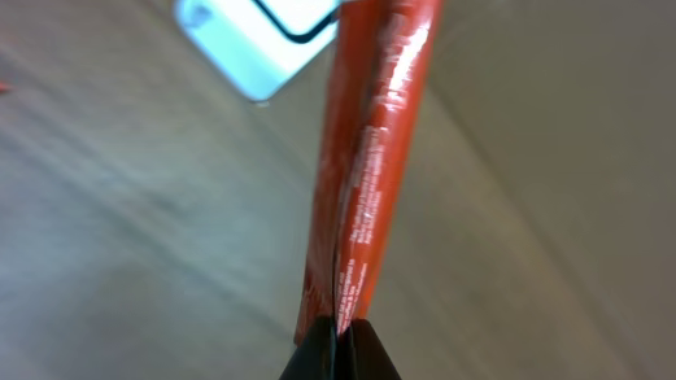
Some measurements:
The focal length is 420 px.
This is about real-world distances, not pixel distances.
Straight-line distance, the spot at column 229, row 375 to the spot at column 305, row 11: 0.257 metres.
The spot at column 161, row 367 and the spot at column 446, row 18 differ in depth, and the closer of them is the spot at column 161, row 367.
Looking through the camera, the spot at column 444, row 26 is about 0.366 metres away.
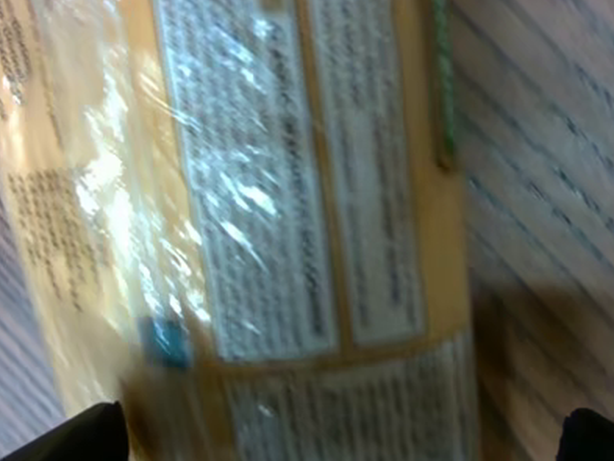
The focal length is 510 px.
Straight-line distance, the spot at column 517, row 333 to the spot at column 208, row 407: 0.065 metres.
Looking through the camera, the spot at column 153, row 383 is about 0.085 metres away.
